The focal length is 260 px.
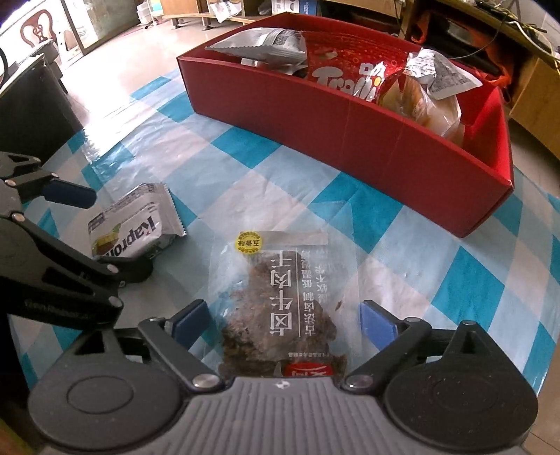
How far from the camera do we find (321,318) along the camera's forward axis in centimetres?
13.1

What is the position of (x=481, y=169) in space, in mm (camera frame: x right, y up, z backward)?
(118, 43, -117)

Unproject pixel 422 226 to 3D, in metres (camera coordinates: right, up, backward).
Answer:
(0.106, 0.012, -0.177)

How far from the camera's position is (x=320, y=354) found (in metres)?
0.121

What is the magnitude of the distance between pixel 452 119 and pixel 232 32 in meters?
0.229

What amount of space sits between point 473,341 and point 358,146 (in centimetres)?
14.4

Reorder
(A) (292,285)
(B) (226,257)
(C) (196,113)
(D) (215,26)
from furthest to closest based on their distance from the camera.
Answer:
(D) (215,26), (C) (196,113), (B) (226,257), (A) (292,285)

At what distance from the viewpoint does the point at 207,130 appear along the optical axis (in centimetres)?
23.0

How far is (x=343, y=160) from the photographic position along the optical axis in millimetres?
190

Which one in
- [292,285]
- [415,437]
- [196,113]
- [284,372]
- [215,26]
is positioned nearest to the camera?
[415,437]

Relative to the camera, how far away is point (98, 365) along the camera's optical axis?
0.051 metres

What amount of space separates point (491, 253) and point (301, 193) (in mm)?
169

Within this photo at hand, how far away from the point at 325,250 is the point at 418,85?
14.6 centimetres

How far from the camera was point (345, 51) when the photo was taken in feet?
0.485

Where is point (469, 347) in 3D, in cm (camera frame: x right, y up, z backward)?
(6.6, -3.7, -6.9)

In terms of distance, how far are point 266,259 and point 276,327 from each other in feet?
0.155

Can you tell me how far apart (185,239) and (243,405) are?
15.2cm

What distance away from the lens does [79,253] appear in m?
0.101

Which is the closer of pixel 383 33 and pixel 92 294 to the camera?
pixel 92 294

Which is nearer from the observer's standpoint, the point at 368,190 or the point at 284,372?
the point at 284,372

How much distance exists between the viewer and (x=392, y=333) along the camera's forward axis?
94 millimetres

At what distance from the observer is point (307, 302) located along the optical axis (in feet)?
0.444

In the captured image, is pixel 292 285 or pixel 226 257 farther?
pixel 226 257
